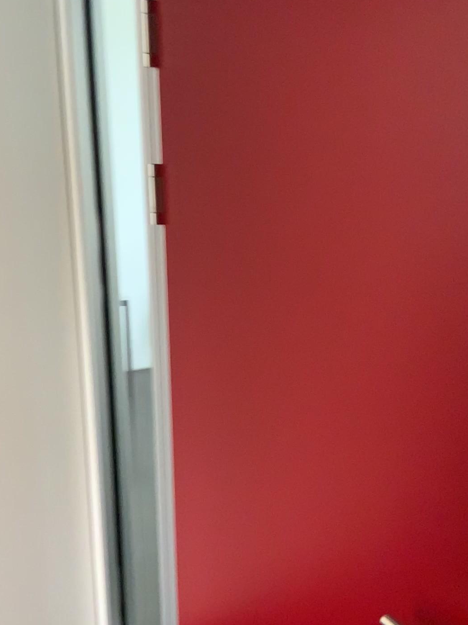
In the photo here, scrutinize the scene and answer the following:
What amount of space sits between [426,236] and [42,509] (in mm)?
1628

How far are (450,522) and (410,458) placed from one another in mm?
90

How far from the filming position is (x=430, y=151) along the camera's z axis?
83 cm

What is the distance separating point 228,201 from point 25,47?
945mm

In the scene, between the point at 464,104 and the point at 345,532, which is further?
the point at 345,532

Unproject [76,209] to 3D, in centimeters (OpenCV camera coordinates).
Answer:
(-43, -28, 198)

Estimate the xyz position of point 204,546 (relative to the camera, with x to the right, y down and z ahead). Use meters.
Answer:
(-0.06, 0.50, 1.53)

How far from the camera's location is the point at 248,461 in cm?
130

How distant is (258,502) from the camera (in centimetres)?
129

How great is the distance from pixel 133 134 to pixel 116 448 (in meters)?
0.89

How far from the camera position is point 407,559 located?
934 millimetres

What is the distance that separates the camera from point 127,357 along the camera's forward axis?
204 cm

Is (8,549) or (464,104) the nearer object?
(464,104)

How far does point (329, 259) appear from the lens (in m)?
1.00

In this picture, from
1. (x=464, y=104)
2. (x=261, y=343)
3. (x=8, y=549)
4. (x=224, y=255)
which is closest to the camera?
(x=464, y=104)

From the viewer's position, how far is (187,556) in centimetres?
160

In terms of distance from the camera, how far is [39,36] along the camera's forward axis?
1.87 meters

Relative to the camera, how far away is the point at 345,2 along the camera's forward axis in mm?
933

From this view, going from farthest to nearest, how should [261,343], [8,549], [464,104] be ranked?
[8,549] → [261,343] → [464,104]

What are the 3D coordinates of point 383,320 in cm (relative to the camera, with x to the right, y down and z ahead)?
(19, 1, 92)

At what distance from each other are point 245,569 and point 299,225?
0.71 meters

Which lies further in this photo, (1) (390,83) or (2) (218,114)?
(2) (218,114)

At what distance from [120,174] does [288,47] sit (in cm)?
94
